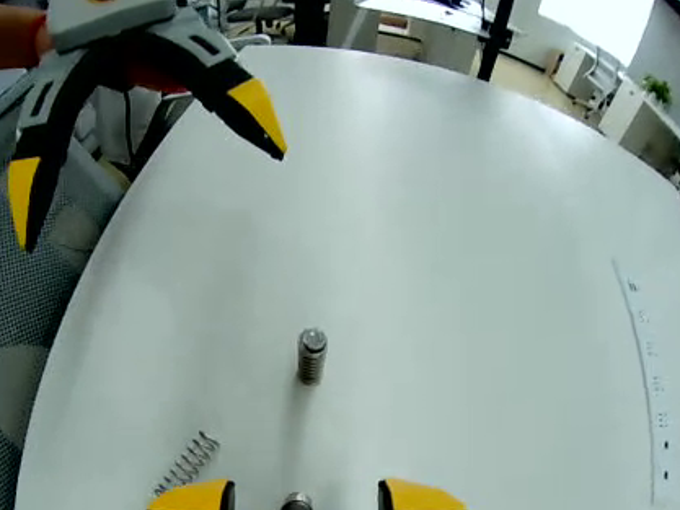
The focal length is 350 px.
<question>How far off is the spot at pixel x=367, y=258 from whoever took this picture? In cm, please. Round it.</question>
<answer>28cm.</answer>
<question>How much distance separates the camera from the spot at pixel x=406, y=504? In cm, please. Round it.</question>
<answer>8cm.</answer>
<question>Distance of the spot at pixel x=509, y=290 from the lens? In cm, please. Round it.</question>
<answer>28cm.</answer>
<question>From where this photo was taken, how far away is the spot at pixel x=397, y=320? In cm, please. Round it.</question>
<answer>25cm.</answer>
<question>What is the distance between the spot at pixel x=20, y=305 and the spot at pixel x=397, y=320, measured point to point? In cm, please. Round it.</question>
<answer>32cm.</answer>
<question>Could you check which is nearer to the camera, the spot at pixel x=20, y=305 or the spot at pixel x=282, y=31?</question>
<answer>The spot at pixel x=20, y=305.</answer>
